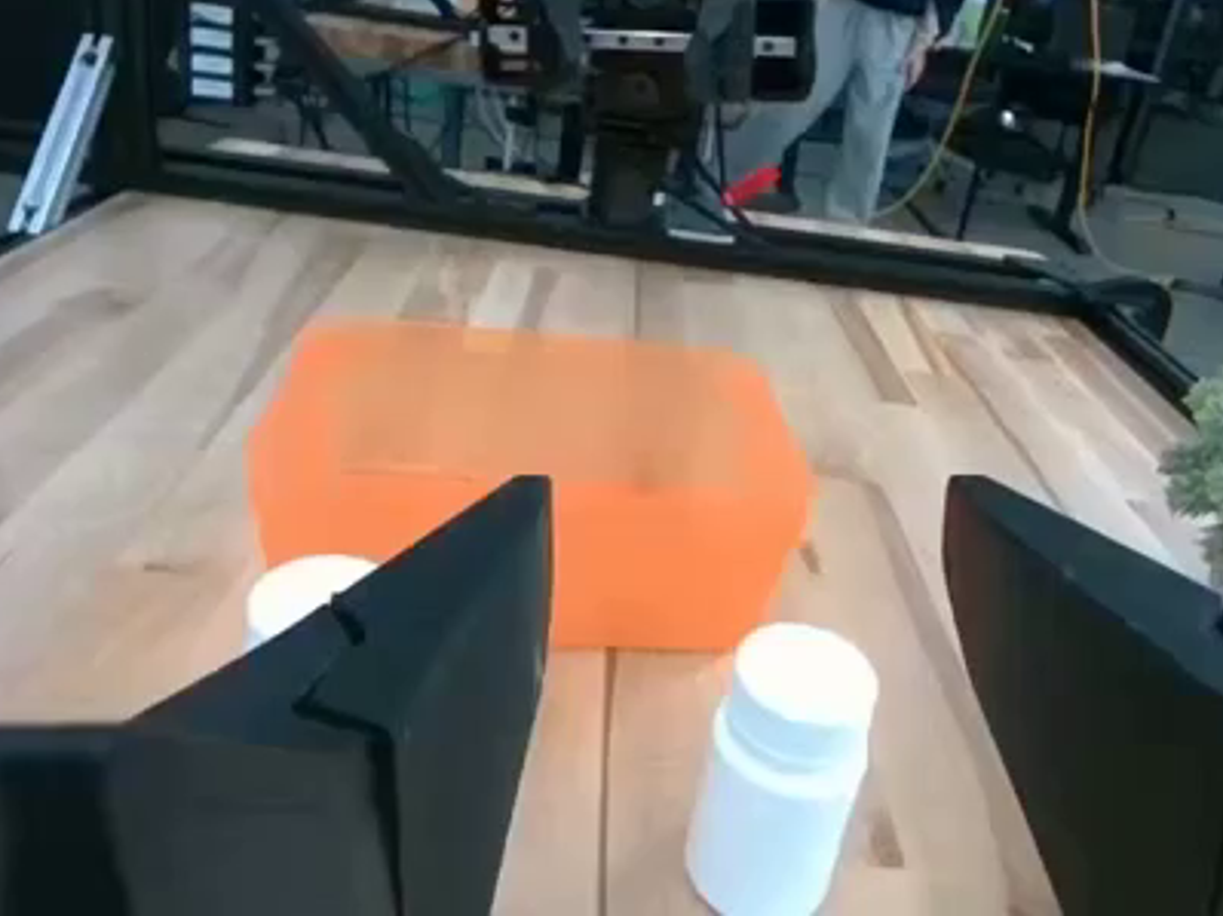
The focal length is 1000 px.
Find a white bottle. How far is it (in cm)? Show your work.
Position in the image: (795, 715)
Edges: (712, 758), (856, 790)
Span in pixels = sqrt((856 - 712)^2 + (790 - 758)^2) = 148 px
True span: about 3.5 cm
Distance from the camera = focal length * true span / span in pixels = 1000 * 3.5 / 148 = 23.6 cm
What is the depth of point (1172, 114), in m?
3.912
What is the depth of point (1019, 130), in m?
3.779
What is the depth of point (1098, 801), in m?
0.077
